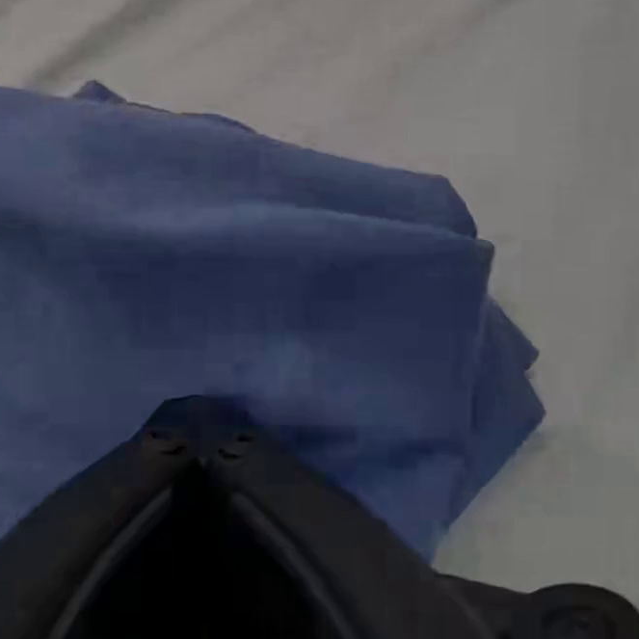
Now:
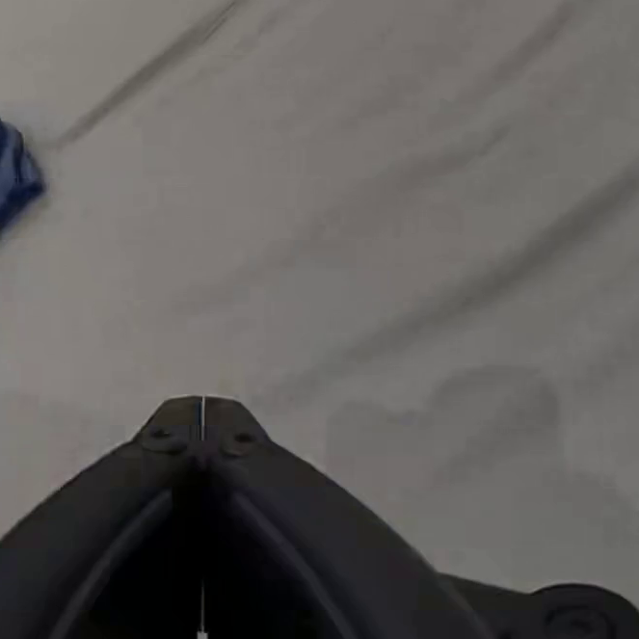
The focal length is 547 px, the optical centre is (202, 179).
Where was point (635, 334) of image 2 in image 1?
[191, 103]
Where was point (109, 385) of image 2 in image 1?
out of view
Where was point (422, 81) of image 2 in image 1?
out of view
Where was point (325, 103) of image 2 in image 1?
out of view
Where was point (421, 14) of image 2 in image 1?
out of view
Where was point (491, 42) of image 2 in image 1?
out of view
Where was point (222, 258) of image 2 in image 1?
out of view
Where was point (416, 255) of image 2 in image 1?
out of view
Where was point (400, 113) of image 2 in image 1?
out of view
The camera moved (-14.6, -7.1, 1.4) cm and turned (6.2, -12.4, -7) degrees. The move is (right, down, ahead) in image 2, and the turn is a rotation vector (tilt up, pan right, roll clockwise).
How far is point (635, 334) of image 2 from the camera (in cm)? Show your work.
Same point in image 1: (191, 103)
Lens distortion: too large to triangulate
Estimated depth: about 18.2 cm
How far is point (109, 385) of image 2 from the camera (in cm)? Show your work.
Same point in image 1: out of view, so can't triangulate
Estimated depth: about 26.6 cm
